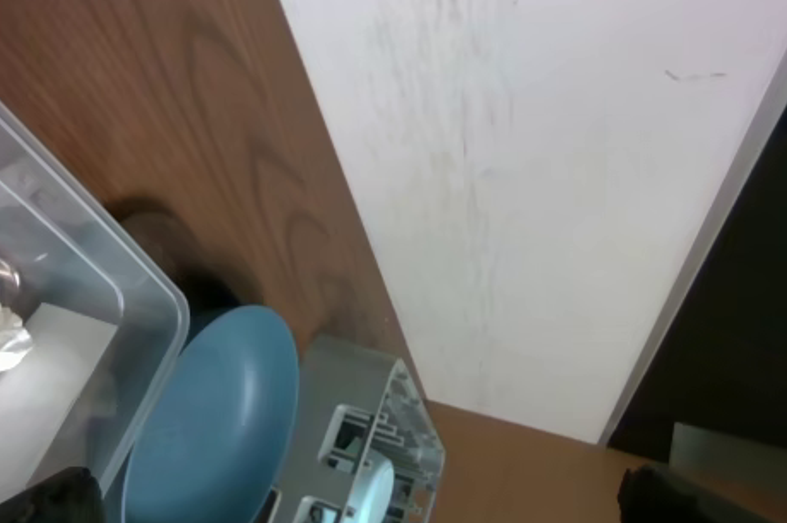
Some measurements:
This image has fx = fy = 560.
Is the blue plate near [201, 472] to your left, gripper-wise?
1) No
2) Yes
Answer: 2
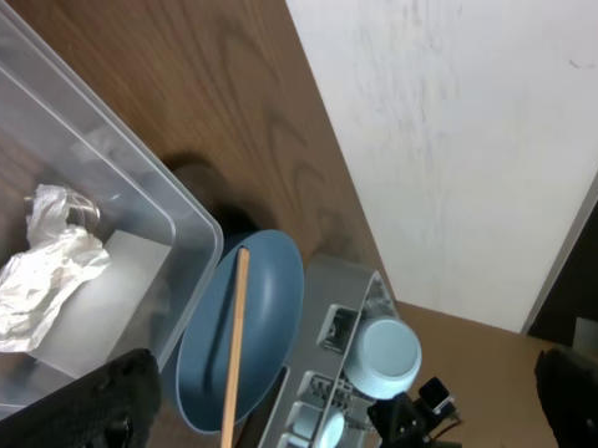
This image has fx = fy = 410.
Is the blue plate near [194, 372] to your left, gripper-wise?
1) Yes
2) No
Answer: 1
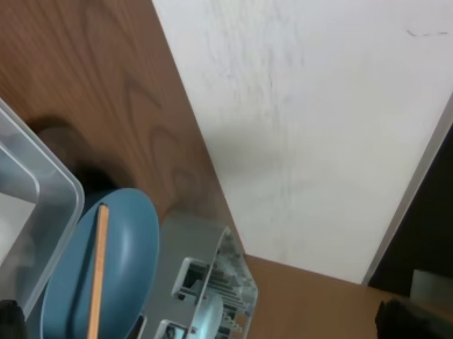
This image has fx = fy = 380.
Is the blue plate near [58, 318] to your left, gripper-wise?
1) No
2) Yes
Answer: 2
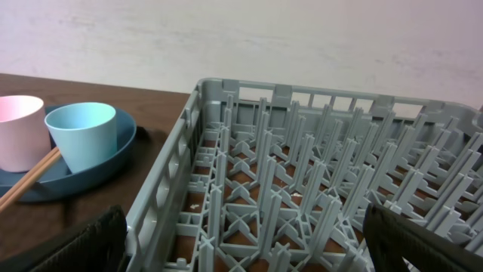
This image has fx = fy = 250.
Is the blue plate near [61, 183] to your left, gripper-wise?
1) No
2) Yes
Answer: 2
